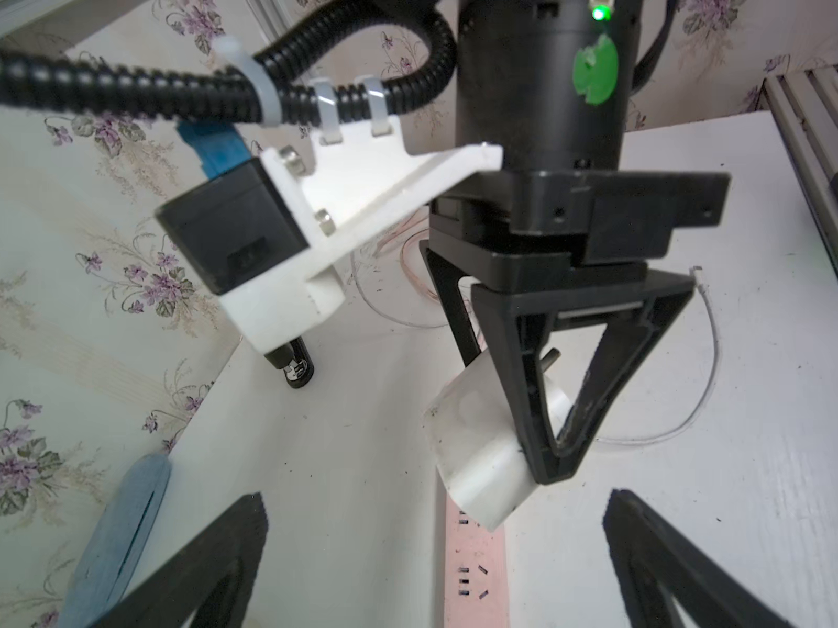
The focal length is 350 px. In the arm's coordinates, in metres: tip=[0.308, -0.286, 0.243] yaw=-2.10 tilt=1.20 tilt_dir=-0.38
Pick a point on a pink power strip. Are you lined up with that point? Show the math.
Pink power strip: at (477, 576)
Going straight down, the gripper lands at: (546, 585)
Error right in the picture ~ -0.045 m
Error up in the picture ~ 0.004 m
Picture right, in the arm's axes = (cos(yaw), sin(yaw)) = (cos(-2.10), sin(-2.10)) = (-0.505, -0.863)
Picture up, in the arm's axes = (-sin(yaw), cos(yaw)) = (0.863, -0.505)
Move = error right * picture right + error up * picture up = -0.045 * (-0.505, -0.863) + 0.004 * (0.863, -0.505) = (0.026, 0.037) m
New position = tip + move = (0.308, -0.286) + (0.026, 0.037) = (0.334, -0.249) m
Distance to move = sqrt(0.026**2 + 0.037**2) = 0.045 m
Lined up (within 0.02 m)? 0.045 >= 0.02, so no
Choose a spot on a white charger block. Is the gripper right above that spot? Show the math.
White charger block: at (479, 462)
Going straight down, the gripper lands at: (546, 585)
Error right in the picture ~ 0.004 m
Error up in the picture ~ 0.022 m
Picture right, in the arm's axes = (cos(yaw), sin(yaw)) = (cos(-2.10), sin(-2.10)) = (-0.505, -0.863)
Picture up, in the arm's axes = (-sin(yaw), cos(yaw)) = (0.863, -0.505)
Move = error right * picture right + error up * picture up = 0.004 * (-0.505, -0.863) + 0.022 * (0.863, -0.505) = (0.017, -0.015) m
New position = tip + move = (0.308, -0.286) + (0.017, -0.015) = (0.325, -0.301) m
Distance to move = sqrt(0.017**2 + (-0.015)**2) = 0.023 m
Lined up (within 0.02 m)? 0.023 >= 0.02, so no
